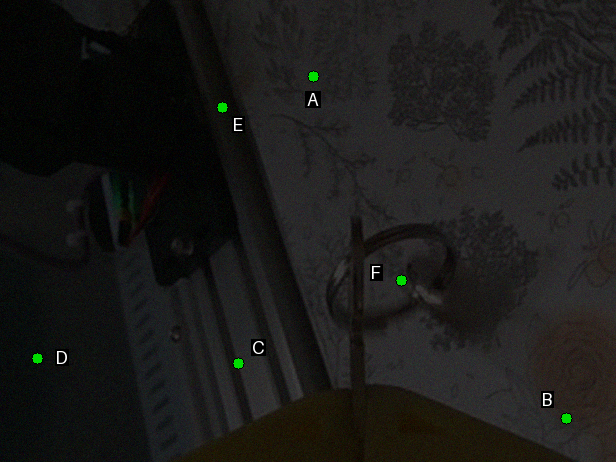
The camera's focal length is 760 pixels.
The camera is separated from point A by 0.404 meters.
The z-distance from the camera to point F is 0.345 meters.
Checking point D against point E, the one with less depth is point E.
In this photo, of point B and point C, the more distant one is point C.
